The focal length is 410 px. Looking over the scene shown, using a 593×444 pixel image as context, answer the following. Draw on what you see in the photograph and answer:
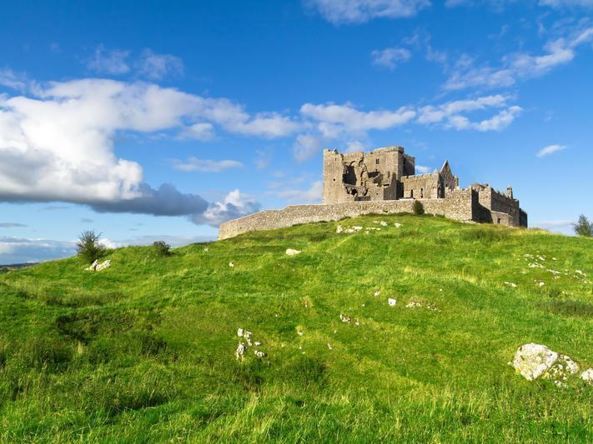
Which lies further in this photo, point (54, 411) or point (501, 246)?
point (501, 246)

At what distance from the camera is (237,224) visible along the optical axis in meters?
69.1

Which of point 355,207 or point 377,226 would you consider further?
point 355,207

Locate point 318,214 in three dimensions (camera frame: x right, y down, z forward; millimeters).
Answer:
(3253, -1107, 60816)

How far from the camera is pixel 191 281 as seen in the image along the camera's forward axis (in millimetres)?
25327

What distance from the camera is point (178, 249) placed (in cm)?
4537

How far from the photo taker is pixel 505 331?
16296mm

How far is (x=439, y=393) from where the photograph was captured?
1179cm

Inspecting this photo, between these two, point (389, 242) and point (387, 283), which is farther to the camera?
point (389, 242)

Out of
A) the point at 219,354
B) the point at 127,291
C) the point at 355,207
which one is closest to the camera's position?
the point at 219,354

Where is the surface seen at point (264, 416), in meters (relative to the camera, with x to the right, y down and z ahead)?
(-0.64, 3.95, 8.24)

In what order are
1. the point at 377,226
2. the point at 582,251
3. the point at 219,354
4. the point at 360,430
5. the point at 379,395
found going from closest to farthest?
the point at 360,430
the point at 379,395
the point at 219,354
the point at 582,251
the point at 377,226

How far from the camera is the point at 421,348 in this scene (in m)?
15.5

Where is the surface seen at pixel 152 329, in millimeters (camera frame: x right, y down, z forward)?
(-6139, 4584, 17386)

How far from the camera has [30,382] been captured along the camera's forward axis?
11499mm

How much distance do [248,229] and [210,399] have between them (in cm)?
5727

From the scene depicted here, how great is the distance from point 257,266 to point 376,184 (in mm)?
44925

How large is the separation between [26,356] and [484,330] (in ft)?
54.8

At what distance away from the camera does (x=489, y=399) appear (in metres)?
9.83

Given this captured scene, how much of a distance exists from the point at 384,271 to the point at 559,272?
11.2m

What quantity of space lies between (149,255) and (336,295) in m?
22.0

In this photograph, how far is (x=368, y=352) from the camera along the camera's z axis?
15474 millimetres

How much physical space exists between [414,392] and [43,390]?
33.0 ft
